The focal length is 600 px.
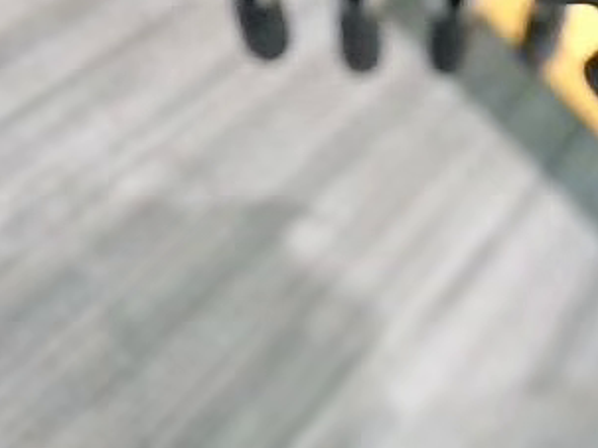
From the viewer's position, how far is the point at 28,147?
0.511m

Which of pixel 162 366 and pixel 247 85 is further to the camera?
pixel 247 85

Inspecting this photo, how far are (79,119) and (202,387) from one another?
24.1cm

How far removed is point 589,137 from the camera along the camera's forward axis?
0.632 m

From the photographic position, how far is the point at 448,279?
55.6 centimetres

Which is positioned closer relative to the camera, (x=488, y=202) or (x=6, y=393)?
(x=6, y=393)

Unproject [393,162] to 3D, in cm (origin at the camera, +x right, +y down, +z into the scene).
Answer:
(9.4, -6.0, 57.3)

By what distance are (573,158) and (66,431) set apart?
0.534m

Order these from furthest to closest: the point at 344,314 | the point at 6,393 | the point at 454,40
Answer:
the point at 344,314 > the point at 6,393 > the point at 454,40

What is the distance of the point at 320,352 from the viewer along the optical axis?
518mm

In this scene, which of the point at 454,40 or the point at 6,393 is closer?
the point at 454,40

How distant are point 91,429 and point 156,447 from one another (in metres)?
0.048

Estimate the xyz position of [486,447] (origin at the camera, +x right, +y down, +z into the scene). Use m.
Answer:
(0.167, 0.196, 0.527)

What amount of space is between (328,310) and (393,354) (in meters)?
0.070

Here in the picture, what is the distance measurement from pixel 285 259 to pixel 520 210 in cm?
24.9

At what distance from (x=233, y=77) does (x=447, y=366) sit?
1.074 ft

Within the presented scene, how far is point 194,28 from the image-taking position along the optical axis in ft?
1.849

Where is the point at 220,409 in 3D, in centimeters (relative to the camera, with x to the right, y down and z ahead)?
(-5.8, 14.3, 49.2)

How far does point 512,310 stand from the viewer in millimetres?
562

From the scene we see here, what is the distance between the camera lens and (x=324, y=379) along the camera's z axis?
0.513 meters

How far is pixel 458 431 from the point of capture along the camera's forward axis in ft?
1.725

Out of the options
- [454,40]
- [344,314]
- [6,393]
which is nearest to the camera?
[454,40]

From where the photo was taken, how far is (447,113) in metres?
0.600
